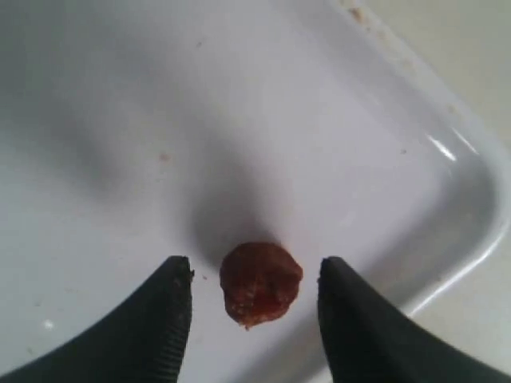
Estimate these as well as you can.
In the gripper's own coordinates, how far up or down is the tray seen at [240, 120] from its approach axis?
4.4 cm up
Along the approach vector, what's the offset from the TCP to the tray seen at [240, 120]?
About 2.8 cm
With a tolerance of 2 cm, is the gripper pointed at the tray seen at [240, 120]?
No
